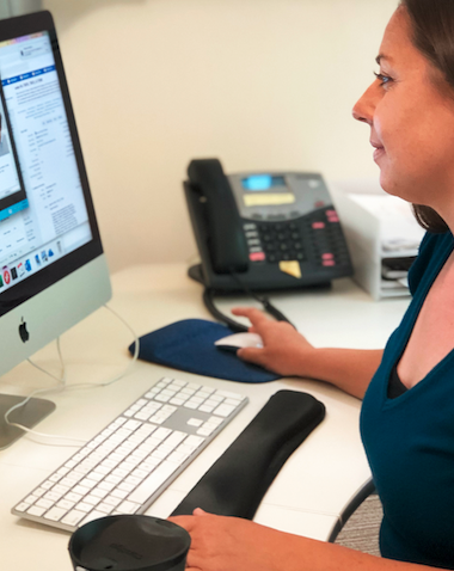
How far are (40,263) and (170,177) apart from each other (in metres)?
0.73

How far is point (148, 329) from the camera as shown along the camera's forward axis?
144cm

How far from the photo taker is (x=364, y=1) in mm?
1825

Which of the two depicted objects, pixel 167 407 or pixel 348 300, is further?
pixel 348 300

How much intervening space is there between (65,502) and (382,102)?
0.52 m

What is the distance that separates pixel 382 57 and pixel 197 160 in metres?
0.77

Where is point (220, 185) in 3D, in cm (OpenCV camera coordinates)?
(-1, -18, 163)

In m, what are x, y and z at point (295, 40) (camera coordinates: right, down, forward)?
(0.14, -0.49, 1.81)

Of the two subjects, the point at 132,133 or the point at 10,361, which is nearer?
the point at 10,361

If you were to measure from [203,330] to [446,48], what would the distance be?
0.69 m

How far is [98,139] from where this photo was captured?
1795mm

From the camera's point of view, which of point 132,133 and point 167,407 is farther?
point 132,133

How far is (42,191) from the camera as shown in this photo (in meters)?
1.17

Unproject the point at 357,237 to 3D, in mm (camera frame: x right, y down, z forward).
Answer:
(234, -87, 1634)

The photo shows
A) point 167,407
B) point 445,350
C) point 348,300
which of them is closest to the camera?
point 445,350

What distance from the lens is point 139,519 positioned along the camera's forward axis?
61 centimetres

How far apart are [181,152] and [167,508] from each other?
1.02 metres

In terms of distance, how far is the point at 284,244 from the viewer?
1607mm

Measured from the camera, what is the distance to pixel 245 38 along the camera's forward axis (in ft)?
5.88

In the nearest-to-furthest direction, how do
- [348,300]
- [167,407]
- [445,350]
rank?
[445,350] < [167,407] < [348,300]

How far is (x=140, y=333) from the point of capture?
1.42 metres

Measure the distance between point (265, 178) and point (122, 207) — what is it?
32cm

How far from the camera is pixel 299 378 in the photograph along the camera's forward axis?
50.5 inches
